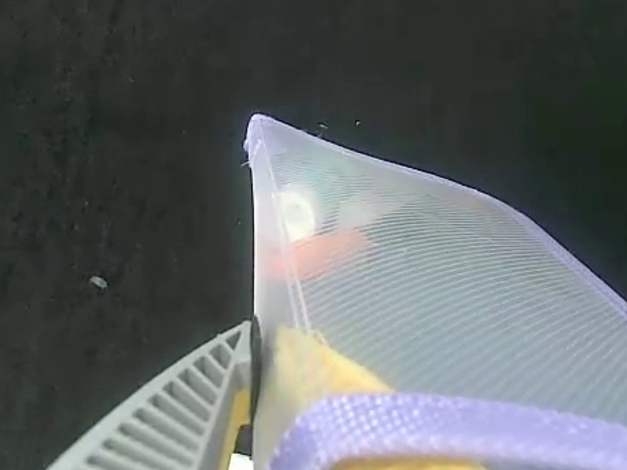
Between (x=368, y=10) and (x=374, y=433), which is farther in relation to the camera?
(x=368, y=10)

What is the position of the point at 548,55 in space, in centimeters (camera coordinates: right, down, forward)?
(11.2, -8.6, 29.8)

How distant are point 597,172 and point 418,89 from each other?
0.095 metres

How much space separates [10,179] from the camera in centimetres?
27.6

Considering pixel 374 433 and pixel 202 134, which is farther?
pixel 202 134

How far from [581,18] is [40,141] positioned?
258 mm

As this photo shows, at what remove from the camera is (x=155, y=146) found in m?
0.281

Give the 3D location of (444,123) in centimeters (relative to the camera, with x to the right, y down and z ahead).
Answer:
(6.2, -5.2, 29.2)

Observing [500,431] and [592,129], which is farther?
[592,129]

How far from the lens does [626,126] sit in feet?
0.985

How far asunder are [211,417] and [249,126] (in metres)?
0.199

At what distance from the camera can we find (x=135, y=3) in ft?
0.932

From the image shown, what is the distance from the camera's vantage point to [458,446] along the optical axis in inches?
3.28

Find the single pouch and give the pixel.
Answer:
[448, 299]

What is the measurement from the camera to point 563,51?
0.981 ft

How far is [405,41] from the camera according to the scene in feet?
0.960

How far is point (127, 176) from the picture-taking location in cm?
28.0

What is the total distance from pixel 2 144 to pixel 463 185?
20.8 cm
